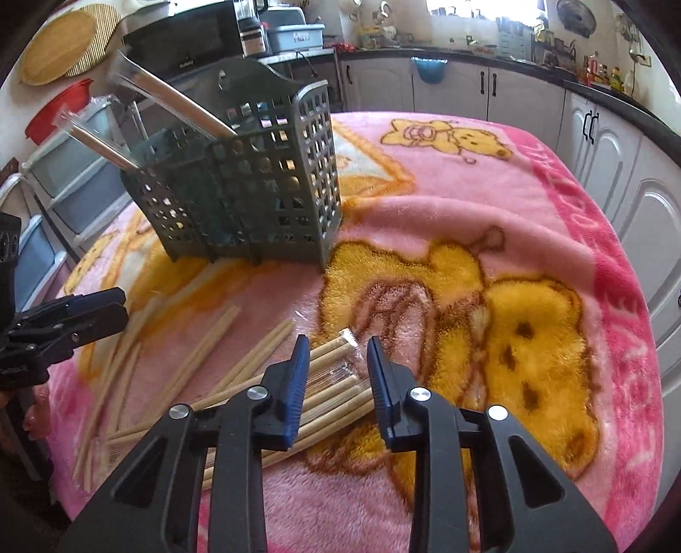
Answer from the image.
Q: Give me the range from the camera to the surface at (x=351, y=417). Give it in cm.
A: Approx. 11.8 centimeters
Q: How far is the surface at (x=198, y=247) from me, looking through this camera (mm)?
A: Approx. 215 millimeters
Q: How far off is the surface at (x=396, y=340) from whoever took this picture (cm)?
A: Approx. 14.7 centimeters
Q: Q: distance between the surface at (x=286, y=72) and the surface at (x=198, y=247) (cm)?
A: Approx. 169.6 centimeters
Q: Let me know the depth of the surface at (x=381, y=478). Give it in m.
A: Approx. 0.097 meters
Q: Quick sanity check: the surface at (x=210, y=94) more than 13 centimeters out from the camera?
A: Yes
